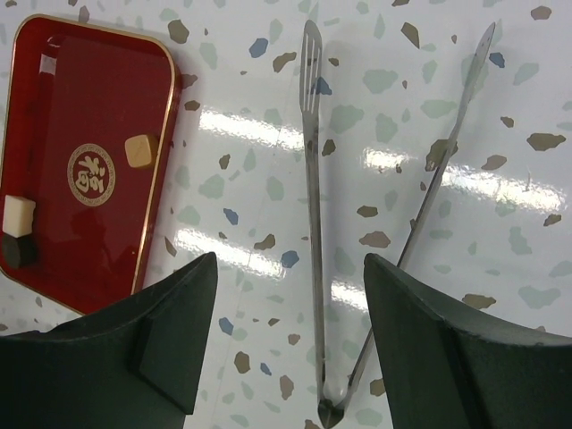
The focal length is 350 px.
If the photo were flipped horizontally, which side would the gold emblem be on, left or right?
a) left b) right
b

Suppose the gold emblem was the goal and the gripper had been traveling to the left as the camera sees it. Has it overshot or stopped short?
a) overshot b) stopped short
b

